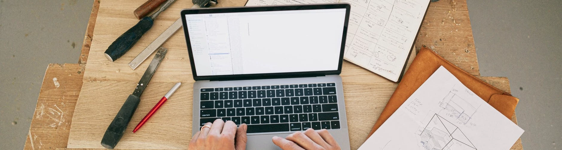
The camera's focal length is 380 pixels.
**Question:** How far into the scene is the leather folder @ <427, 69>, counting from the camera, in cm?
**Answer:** approximately 78.4cm

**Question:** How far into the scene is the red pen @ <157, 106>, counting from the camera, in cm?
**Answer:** approximately 74.9cm

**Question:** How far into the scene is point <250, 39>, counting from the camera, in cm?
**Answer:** approximately 69.5cm

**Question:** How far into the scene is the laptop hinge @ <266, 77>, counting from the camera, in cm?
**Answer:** approximately 75.9cm

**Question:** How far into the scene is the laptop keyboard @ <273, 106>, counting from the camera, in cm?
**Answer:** approximately 74.6cm

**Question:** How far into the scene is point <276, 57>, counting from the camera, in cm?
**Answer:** approximately 72.7cm

